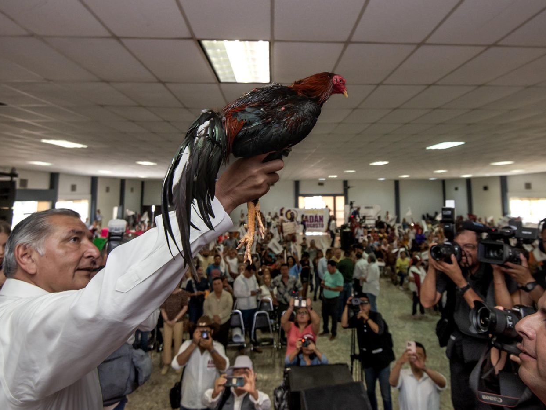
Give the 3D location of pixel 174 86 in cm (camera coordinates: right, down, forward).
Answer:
(-115, -137, 334)

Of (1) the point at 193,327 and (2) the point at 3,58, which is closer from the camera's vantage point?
(2) the point at 3,58

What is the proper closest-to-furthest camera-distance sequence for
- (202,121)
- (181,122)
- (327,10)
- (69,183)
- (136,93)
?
(202,121), (327,10), (136,93), (181,122), (69,183)

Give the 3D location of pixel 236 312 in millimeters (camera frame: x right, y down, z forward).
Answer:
(-576, 1628, 4483)

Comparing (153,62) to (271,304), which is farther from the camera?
(271,304)

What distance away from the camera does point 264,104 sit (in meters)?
0.85

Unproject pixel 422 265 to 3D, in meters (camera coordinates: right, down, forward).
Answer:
(3.31, 1.35, 6.95)

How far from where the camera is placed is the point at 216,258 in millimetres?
5686

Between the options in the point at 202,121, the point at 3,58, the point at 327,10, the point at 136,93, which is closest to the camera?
the point at 202,121

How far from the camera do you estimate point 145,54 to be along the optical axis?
2561 millimetres

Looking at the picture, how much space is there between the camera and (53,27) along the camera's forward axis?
2.09 meters

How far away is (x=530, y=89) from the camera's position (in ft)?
12.2

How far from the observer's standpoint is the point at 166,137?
19.5ft

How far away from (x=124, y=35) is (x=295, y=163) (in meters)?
8.11

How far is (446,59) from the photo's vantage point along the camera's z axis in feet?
9.31

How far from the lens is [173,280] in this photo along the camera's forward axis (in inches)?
21.3

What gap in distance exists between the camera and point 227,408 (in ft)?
8.45

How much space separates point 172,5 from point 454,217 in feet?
8.40

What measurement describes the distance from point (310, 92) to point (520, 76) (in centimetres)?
349

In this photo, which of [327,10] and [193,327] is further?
[193,327]

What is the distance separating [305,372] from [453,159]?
9405mm

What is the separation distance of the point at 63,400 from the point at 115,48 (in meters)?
2.62

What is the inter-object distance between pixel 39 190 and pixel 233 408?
12486mm
